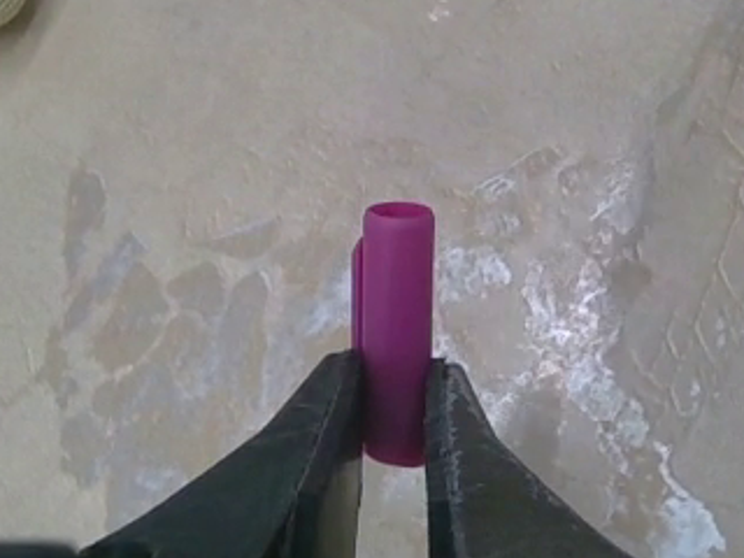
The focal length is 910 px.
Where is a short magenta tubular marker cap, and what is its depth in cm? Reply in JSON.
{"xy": [396, 252], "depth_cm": 13.6}
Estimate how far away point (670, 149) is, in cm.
23.2
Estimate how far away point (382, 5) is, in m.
0.27
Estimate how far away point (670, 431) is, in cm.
21.1
